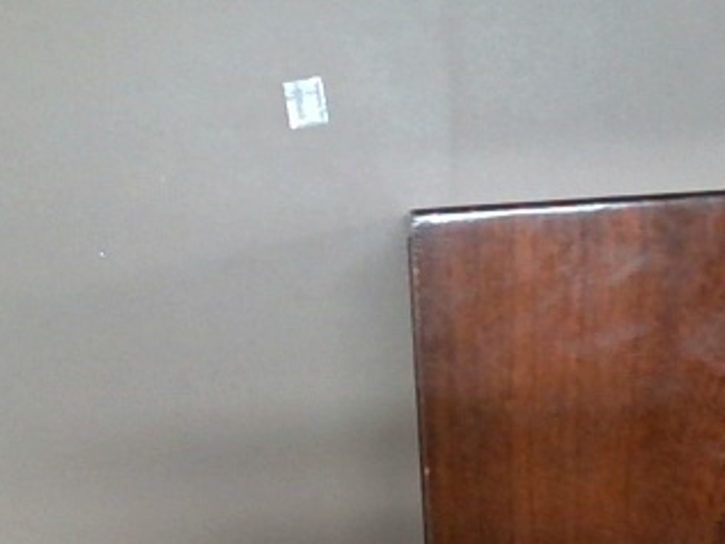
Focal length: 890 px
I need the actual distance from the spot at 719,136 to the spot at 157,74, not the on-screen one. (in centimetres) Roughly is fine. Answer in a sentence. The direct distance between the spot at 719,136 and the spot at 157,74 works out to 36 cm.
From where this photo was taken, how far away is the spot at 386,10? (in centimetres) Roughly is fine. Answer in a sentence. The distance between the lens and the spot at 386,10 is 58 cm.
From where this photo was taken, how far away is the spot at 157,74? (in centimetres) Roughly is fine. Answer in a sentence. Measured from the camera, the spot at 157,74 is 59 cm away.
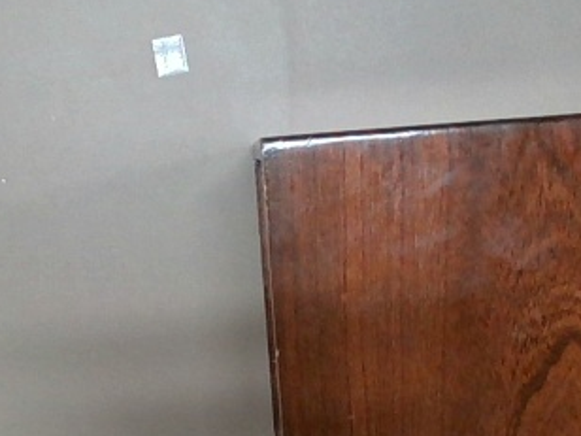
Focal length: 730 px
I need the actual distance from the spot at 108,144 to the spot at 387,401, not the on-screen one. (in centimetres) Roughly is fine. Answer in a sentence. The direct distance between the spot at 108,144 and the spot at 387,401 works out to 31 cm.
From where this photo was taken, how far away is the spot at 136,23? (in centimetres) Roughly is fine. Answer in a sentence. The distance between the lens and the spot at 136,23 is 57 cm.
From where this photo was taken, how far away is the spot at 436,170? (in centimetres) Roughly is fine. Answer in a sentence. Measured from the camera, the spot at 436,170 is 38 cm away.
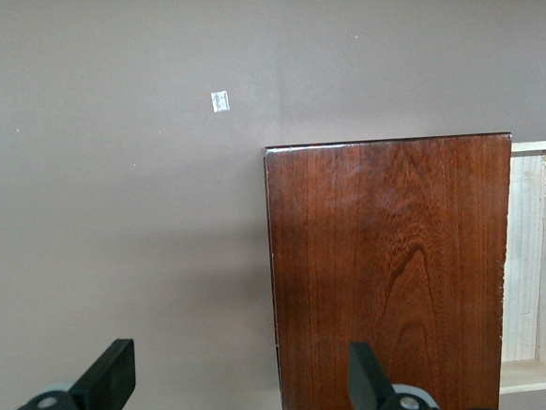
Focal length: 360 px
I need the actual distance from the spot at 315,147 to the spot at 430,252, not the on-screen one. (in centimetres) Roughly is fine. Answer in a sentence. The direct distance between the spot at 315,147 and the spot at 430,252 works out to 17 cm.
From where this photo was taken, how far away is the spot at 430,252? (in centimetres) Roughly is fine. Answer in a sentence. The distance between the lens and the spot at 430,252 is 39 cm.
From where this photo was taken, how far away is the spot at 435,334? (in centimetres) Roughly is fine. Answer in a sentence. Measured from the camera, the spot at 435,334 is 41 cm away.
